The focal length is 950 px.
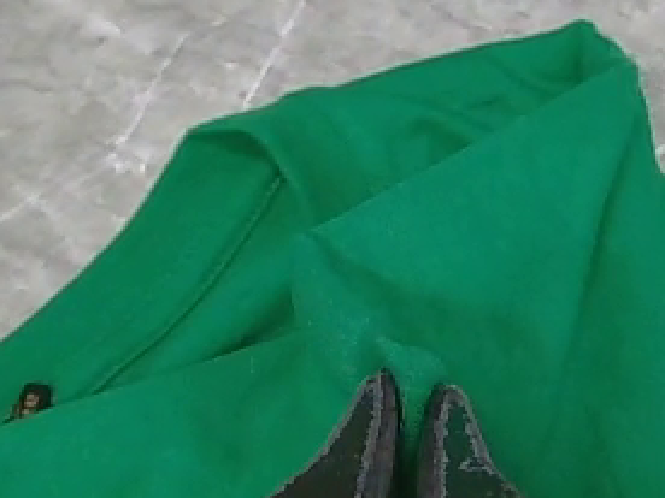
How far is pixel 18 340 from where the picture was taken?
9.32 inches

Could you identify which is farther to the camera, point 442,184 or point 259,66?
point 259,66

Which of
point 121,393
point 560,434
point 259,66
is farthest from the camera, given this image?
point 259,66

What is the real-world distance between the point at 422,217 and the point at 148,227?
72 mm

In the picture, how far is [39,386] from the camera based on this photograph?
0.233m

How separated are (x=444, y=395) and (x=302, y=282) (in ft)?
0.235

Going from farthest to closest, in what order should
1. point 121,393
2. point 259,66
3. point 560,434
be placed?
point 259,66
point 121,393
point 560,434

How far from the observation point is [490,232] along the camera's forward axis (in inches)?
8.00

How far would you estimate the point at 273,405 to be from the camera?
0.698ft

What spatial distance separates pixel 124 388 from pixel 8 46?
0.095 meters

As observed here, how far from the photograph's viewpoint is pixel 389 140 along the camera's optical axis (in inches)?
8.96

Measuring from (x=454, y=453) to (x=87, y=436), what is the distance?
0.134 m

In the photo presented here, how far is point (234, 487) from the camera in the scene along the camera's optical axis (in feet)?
0.688

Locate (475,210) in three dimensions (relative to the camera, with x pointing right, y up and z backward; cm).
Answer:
(3.2, 0.8, -20.5)

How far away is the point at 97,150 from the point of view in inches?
9.78

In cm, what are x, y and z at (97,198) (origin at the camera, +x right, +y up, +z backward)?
(-5.8, 1.2, -24.7)

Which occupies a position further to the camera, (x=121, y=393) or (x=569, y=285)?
(x=121, y=393)

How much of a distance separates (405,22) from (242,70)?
0.144 feet

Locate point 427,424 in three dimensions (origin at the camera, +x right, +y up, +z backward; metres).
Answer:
(0.013, -0.024, -0.125)

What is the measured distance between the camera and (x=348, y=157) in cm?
22.7

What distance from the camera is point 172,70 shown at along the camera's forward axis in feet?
0.820

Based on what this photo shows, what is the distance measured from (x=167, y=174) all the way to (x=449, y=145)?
0.069 metres

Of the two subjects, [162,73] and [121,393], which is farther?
[162,73]
